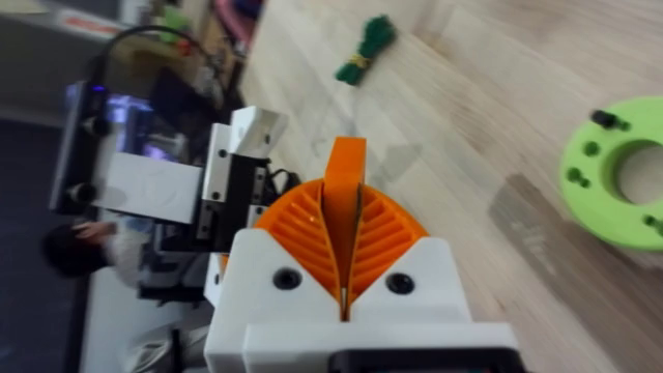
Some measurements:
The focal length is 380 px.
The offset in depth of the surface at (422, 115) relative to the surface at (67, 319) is -148.6 cm.
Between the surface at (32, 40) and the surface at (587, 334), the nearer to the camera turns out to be the surface at (587, 334).
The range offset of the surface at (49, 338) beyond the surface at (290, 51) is 107.3 cm.
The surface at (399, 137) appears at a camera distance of 43.1 cm.
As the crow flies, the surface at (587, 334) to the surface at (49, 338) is 230.4 cm.
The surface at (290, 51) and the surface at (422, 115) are 43.1 cm apart.
